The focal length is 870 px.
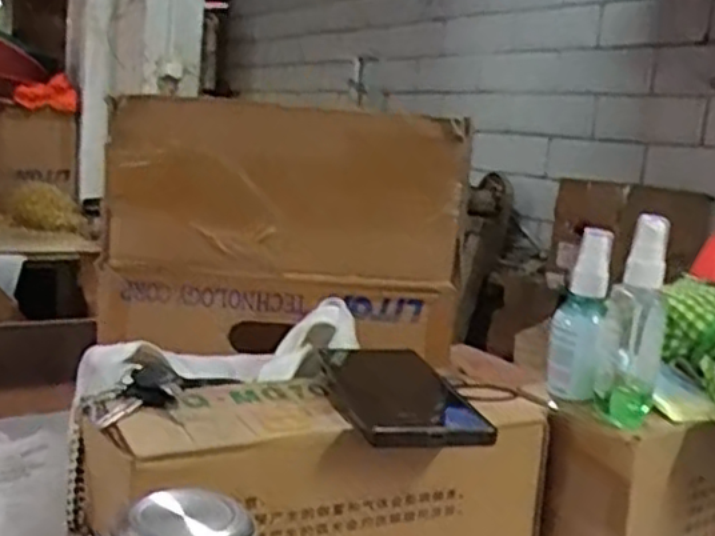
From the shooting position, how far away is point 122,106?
71.8cm

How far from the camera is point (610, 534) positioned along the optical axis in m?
0.566

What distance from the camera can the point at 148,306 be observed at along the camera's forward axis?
30.38 inches

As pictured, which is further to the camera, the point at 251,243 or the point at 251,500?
the point at 251,243

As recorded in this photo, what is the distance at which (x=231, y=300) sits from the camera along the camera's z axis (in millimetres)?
772

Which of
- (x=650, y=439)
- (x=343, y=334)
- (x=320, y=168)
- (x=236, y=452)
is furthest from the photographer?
(x=320, y=168)

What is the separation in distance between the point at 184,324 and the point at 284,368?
0.160 meters

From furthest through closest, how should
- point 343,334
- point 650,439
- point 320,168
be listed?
point 320,168 > point 343,334 > point 650,439

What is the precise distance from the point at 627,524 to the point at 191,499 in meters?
0.304

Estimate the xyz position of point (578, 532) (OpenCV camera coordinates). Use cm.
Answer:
(14.8, 17.7, 58.1)

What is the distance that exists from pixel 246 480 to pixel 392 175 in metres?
0.338

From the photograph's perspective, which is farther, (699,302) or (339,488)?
(699,302)

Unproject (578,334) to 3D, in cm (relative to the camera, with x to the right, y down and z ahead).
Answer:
(15.4, 4.6, 60.6)

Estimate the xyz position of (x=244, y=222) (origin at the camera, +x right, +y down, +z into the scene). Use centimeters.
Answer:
(-10.2, -4.1, 78.0)

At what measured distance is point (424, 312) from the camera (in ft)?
2.553

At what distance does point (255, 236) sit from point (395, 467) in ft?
0.991

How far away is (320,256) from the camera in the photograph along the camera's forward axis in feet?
2.531

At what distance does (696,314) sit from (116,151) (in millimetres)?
493

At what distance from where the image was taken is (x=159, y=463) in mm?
468

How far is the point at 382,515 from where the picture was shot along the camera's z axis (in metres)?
0.540

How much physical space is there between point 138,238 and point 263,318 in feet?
0.453

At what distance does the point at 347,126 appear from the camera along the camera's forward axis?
0.729 meters
